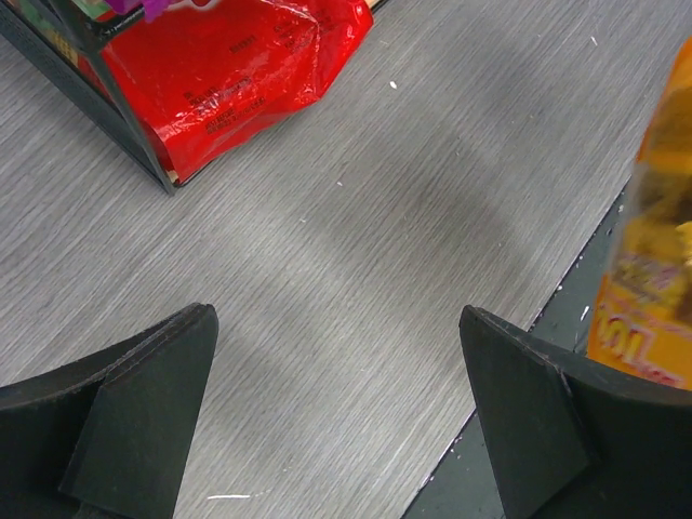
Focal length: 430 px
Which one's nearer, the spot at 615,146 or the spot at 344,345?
The spot at 344,345
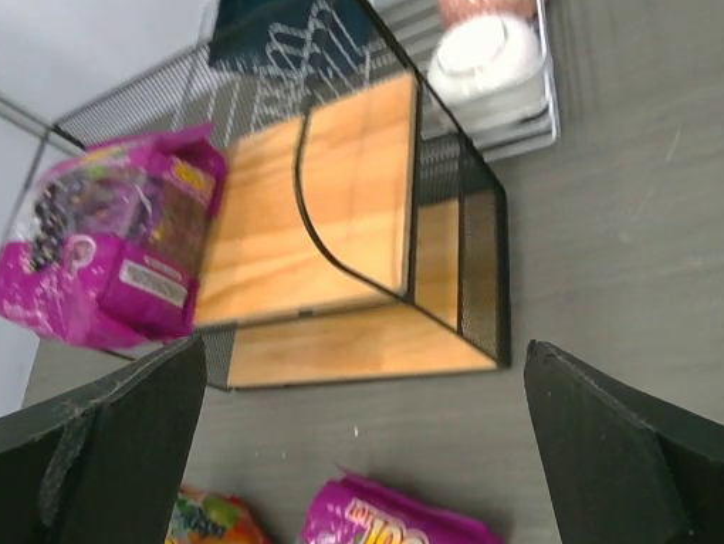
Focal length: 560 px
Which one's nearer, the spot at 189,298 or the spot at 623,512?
The spot at 623,512
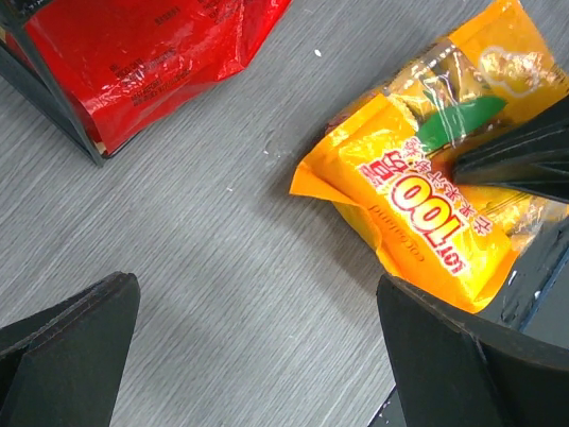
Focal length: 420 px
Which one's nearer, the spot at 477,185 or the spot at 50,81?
The spot at 50,81
